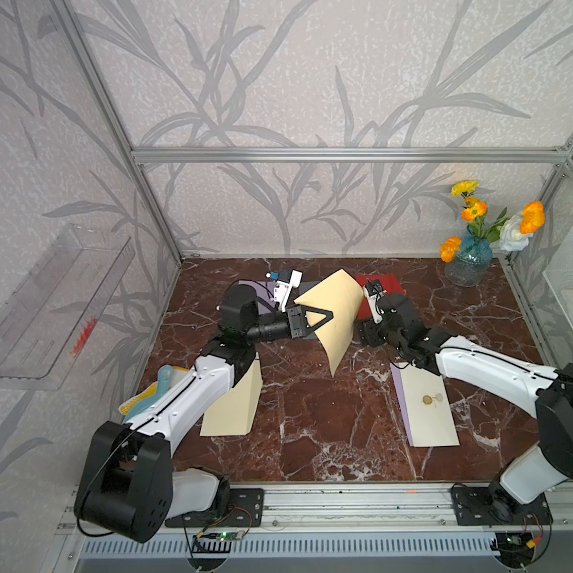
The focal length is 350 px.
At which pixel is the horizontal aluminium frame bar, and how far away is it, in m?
(138, 155), 0.950 m
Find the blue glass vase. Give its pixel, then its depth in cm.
(472, 265), 107.5 cm
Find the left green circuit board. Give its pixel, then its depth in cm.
(226, 536), 71.5 cm
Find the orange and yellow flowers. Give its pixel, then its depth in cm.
(514, 233), 82.9 cm
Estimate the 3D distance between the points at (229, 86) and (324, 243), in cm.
55.1
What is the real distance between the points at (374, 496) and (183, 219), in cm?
96.8
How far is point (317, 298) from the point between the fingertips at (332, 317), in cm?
5.2
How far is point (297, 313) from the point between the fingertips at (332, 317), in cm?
9.3
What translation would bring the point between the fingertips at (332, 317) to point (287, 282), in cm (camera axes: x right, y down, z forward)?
-9.1, -7.4, -2.6
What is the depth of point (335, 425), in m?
0.871
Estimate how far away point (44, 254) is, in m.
0.695
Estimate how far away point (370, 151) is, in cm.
97.5
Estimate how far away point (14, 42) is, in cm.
63.5
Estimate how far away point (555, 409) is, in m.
0.442
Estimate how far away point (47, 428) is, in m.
0.716
